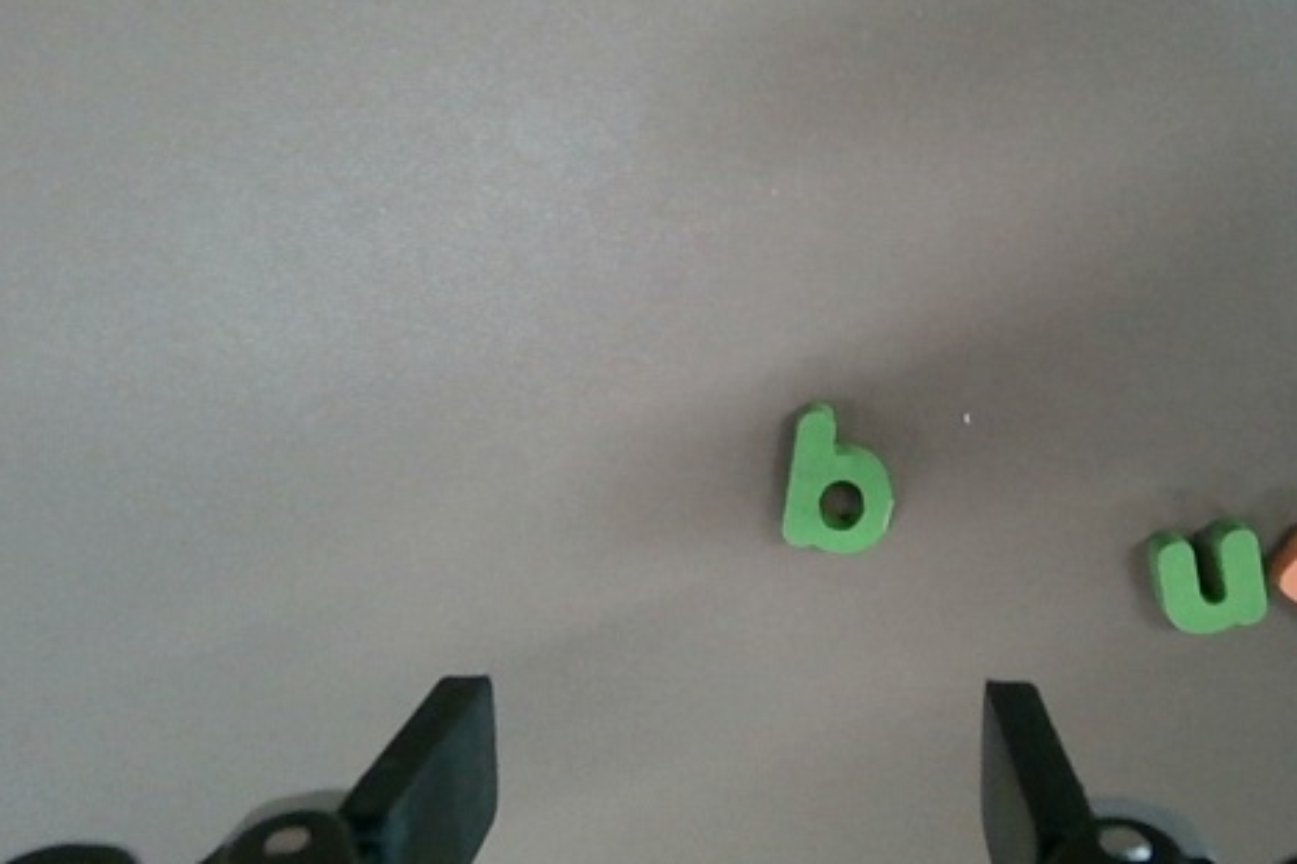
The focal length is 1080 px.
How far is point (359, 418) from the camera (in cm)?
25.1
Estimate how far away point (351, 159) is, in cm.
23.8
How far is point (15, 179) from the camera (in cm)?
24.0
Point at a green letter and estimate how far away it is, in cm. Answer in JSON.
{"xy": [840, 487], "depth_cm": 25.2}
